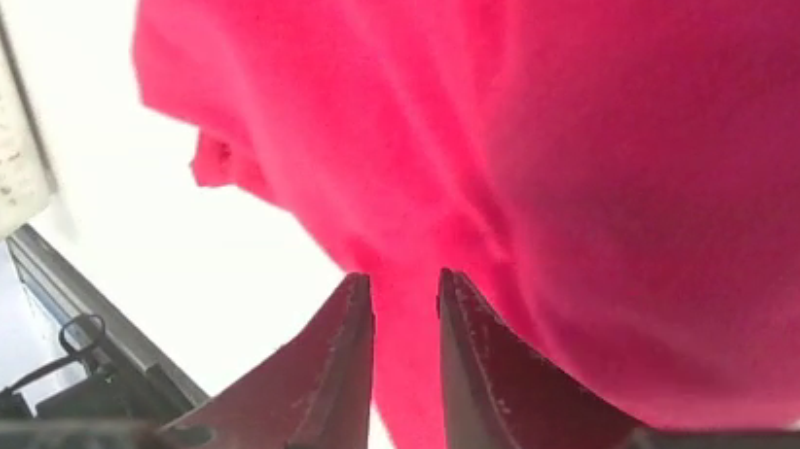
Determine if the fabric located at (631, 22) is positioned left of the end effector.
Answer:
nope
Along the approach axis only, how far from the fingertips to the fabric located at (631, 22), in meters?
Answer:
Roughly 0.011 meters.
